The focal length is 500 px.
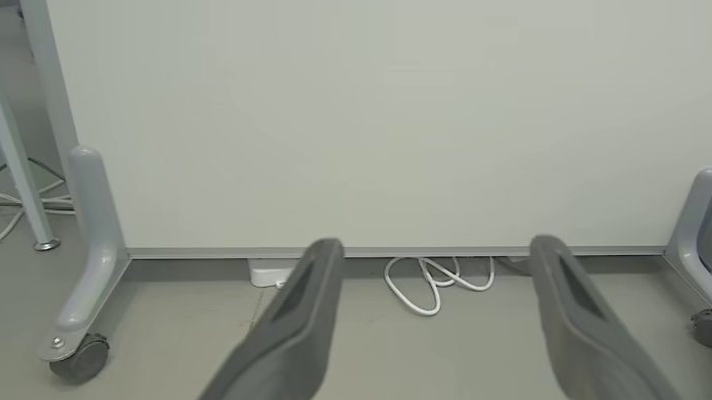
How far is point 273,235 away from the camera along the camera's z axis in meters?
0.817

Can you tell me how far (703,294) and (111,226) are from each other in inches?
37.04

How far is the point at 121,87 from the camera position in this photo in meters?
0.702

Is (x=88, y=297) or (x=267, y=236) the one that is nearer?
(x=88, y=297)

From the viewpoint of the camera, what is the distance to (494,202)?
784mm

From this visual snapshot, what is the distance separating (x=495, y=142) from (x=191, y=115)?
42.6 centimetres

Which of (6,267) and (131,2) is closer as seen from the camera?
(131,2)

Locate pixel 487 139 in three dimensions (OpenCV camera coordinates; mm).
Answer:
(197, -92, 727)

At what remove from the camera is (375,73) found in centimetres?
68.2

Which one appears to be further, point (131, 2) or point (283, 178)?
point (283, 178)

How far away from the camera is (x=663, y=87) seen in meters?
0.678

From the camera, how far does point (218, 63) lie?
682 millimetres

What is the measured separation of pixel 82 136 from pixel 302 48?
322 mm

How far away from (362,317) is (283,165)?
0.266m

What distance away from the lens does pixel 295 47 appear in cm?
66.8

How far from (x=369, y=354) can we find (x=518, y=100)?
43.0 centimetres

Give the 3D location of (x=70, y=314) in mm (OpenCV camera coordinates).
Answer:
(-362, 149, 707)

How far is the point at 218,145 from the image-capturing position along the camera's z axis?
2.425ft

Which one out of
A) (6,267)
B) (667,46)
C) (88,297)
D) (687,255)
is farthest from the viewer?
(6,267)

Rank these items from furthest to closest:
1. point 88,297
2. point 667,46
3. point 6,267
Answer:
point 6,267 > point 88,297 > point 667,46

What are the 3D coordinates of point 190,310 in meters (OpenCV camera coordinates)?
(-0.250, 0.172, 0.820)

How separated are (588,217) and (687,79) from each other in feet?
0.879

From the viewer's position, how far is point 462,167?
751 millimetres
